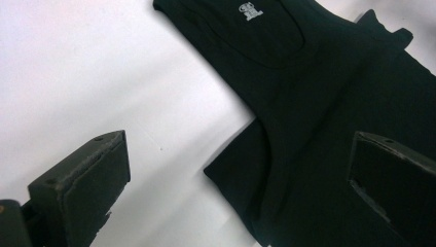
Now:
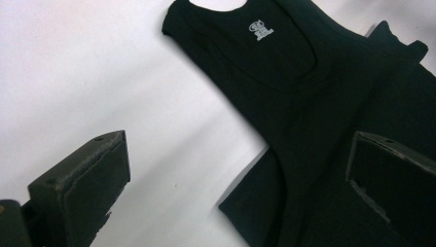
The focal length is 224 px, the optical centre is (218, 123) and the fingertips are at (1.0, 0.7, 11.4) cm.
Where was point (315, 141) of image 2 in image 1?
[301, 113]
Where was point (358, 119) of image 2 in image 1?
[344, 95]
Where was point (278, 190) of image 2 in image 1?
[263, 157]
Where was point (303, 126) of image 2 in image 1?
[290, 99]
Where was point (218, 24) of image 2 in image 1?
[209, 3]
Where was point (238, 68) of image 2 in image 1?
[227, 44]
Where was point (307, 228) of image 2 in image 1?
[292, 194]
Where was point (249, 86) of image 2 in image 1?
[237, 60]
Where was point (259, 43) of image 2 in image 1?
[249, 23]
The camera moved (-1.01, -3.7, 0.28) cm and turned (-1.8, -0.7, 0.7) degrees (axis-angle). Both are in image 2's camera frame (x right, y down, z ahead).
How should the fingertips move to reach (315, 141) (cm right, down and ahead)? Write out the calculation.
Match in image 1: (301, 113)
Lens distortion: small
With the camera's turn undone = (301, 113) rotated by (1.8, 0.7, -0.7) degrees = (304, 105)
Parallax in y = 105 − 141 = -36 px
Pixels from centre = 105 − 123 = -18 px
Depth = (focal length × move down − pixels from centre × move ahead) ÷ parallax = (224 × (-3.7) − (-18) × 0.28) ÷ (-36) = (-828.8 − (-5.04)) ÷ (-36) = -823.76 ÷ (-36) = 22.9 cm
Right of the camera = (x − centre x) × depth ÷ focal length = (315 − 218) × 22.9 ÷ 224 = 9.9 cm
Down from the camera = (y − centre y) × depth ÷ focal length = (141 − 123) × 22.9 ÷ 224 = 1.8 cm
Offset = (right, down, depth) − fingertips = (9.9, 1.8, 22.9) − (1.0, 0.7, 11.4) = (8.9, 1.1, 11.5) cm
Is that point where the fingertips would close? no
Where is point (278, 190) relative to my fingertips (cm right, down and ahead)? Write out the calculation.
Match in image 1: (263, 157)
Lens distortion: small
With the camera's turn undone = (263, 157) rotated by (1.8, 0.7, -0.7) degrees = (266, 149)
Parallax in y = 149 − 190 = -41 px
Pixels from centre = 149 − 123 = 26 px
Depth = (focal length × move down − pixels from centre × move ahead) ÷ parallax = (224 × (-3.7) − 26 × 0.28) ÷ (-41) = (-828.8 − 7.28) ÷ (-41) = -836.08 ÷ (-41) = 20.4 cm
Right of the camera = (x − centre x) × depth ÷ focal length = (278 − 218) × 20.4 ÷ 224 = 5.5 cm
Down from the camera = (y − centre y) × depth ÷ focal length = (190 − 123) × 20.4 ÷ 224 = 6.1 cm
Offset = (right, down, depth) − fingertips = (5.5, 6.1, 20.4) − (1.0, 0.7, 11.4) = (4.5, 5.4, 9.0) cm
Is that point where the fingertips would close? no
